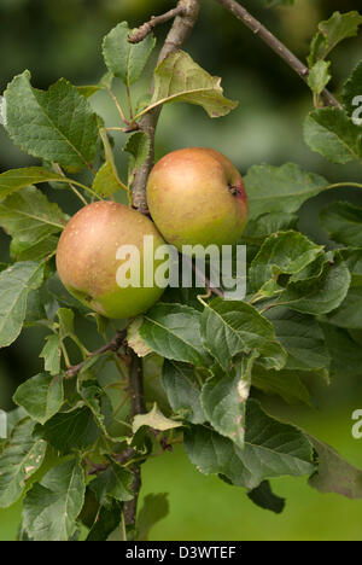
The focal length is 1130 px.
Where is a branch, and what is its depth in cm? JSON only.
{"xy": [134, 412], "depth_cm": 74.3}
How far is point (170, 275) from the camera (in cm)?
69.0
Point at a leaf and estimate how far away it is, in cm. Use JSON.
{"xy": [256, 454], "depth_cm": 68.3}
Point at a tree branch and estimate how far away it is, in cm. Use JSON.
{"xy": [99, 351], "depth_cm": 71.0}
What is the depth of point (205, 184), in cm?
67.1
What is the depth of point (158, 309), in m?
0.69
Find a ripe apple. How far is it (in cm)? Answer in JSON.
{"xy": [103, 261], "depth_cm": 66.2}
